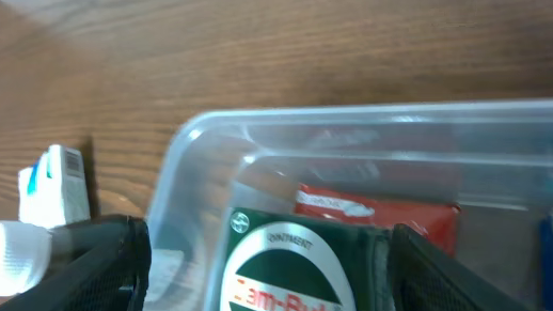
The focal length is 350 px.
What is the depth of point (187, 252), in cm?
12.2
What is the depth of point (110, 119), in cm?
32.2
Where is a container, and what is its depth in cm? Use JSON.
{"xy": [510, 158], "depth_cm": 11.0}
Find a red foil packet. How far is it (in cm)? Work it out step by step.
Location: (328, 204)
Opposite edges: (294, 208), (456, 230)
Size in the image = √((456 - 294)² + (230 - 208)²) = 163 px
Real size ≈ 6.6 cm
Distance from the camera = focal length × real size / size in the image = 350 × 6.6 / 163 = 14.2 cm
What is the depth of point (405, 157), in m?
0.124
